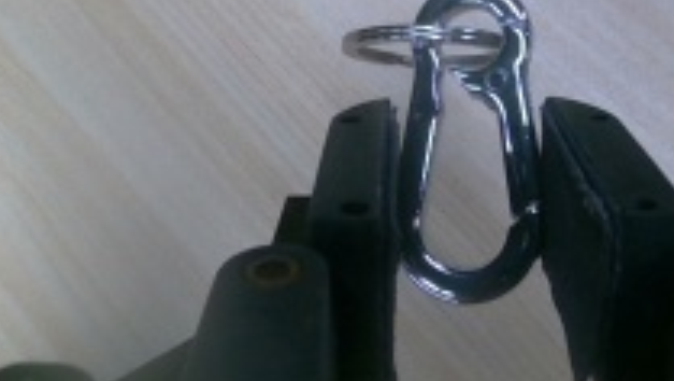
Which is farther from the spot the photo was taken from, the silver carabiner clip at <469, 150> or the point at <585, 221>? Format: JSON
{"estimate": "silver carabiner clip at <469, 150>"}

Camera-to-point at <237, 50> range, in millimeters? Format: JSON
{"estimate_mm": 170}

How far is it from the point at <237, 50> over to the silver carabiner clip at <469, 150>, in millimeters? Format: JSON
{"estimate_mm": 61}

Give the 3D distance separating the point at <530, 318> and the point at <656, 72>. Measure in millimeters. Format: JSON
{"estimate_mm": 63}

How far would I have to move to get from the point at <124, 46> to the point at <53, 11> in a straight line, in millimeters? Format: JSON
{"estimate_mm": 21}

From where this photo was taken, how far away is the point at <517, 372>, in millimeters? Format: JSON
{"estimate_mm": 161}

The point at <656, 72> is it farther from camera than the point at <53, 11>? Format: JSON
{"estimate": false}

